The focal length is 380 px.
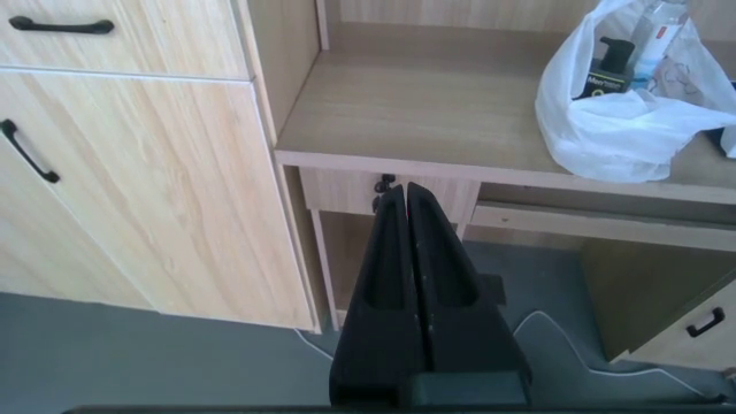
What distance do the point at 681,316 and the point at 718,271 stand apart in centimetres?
12.3

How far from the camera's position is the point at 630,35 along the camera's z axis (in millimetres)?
585

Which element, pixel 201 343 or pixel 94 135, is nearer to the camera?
pixel 94 135

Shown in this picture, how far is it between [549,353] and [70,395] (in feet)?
4.10

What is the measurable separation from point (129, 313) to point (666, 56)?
4.483 feet

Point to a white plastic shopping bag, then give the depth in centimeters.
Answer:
(621, 116), 48.3 centimeters

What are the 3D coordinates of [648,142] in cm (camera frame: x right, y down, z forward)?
(37.4, -9.6, 49.7)

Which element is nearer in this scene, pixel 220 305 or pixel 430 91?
pixel 430 91

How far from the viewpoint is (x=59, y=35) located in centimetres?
47.4

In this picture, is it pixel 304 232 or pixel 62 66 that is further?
pixel 304 232

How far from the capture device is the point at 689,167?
22.14 inches

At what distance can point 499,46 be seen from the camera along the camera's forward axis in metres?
0.78

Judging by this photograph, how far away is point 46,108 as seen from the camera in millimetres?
556

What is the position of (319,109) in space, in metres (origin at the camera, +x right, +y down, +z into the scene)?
(-0.080, -0.176, 0.640)

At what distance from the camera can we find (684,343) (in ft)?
2.88

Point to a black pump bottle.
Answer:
[607, 73]

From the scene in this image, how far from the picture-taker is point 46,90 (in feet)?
1.75

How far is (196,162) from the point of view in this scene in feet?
1.98

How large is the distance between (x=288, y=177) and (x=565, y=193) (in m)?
0.47
